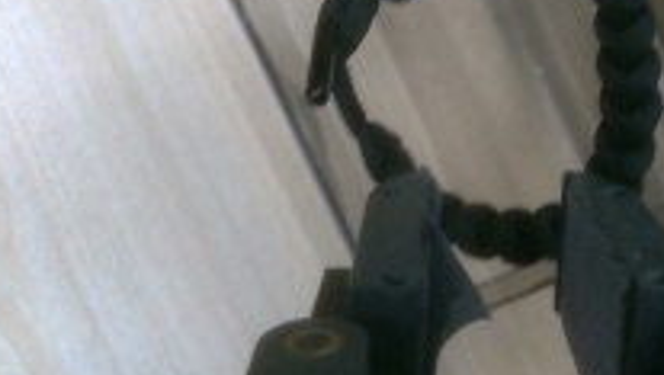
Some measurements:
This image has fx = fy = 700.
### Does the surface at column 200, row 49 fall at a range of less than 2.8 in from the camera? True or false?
false

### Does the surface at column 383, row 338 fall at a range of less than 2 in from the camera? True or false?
false

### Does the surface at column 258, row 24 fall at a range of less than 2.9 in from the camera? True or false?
false

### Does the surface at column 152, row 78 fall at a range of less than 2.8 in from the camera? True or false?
false

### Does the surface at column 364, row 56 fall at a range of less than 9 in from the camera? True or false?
true

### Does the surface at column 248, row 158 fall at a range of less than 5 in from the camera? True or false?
false

